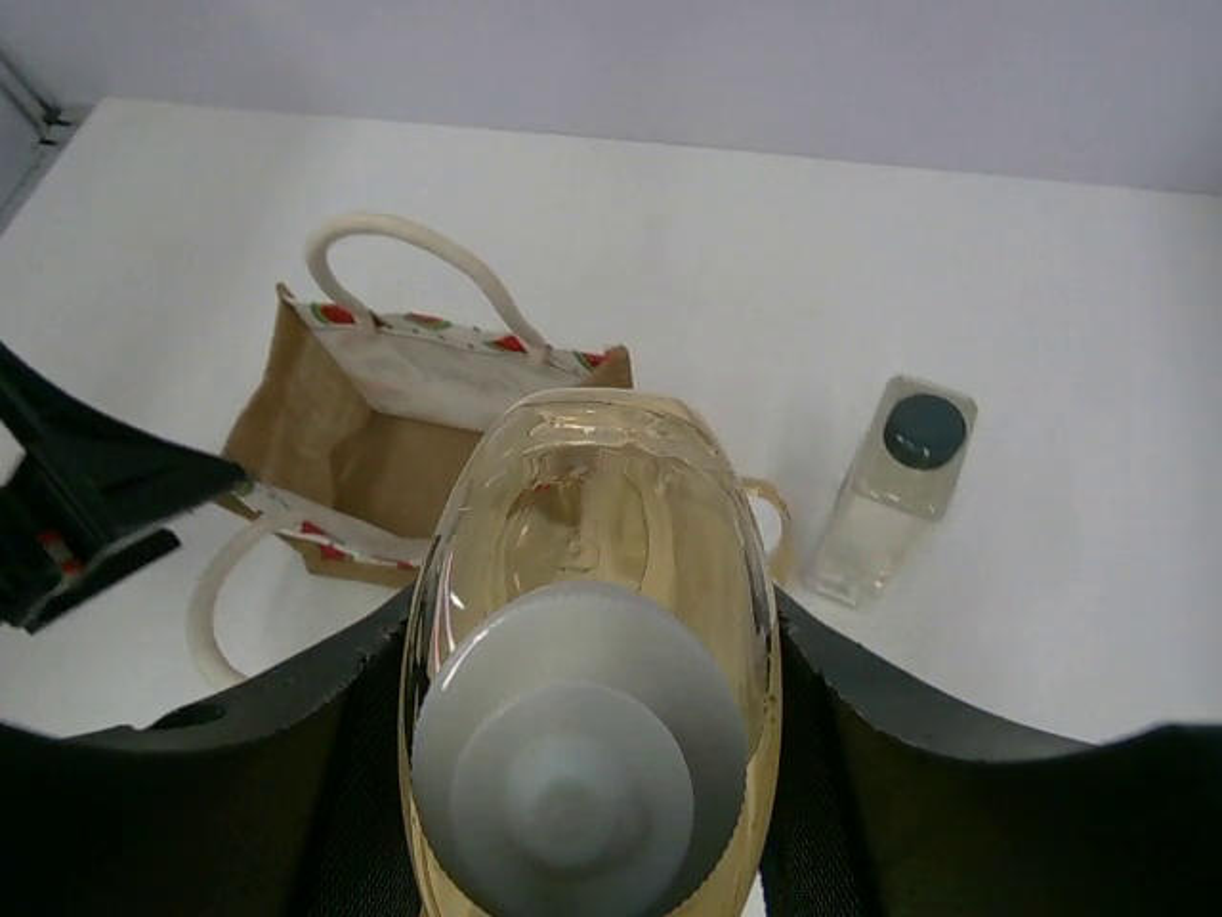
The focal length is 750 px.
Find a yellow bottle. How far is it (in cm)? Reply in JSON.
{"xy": [592, 698], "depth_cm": 7.5}
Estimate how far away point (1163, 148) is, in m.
0.592
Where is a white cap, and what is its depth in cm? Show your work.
Position in the image: (579, 744)
Edge pixels: (413, 749), (747, 749)
Apparent size = 747 - 413 = 334 px
Real size: about 3.5 cm
Distance from the camera = focal length * real size / apparent size = 750 * 3.5 / 334 = 7.9 cm
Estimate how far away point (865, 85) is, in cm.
59.8
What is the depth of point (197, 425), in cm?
59.8
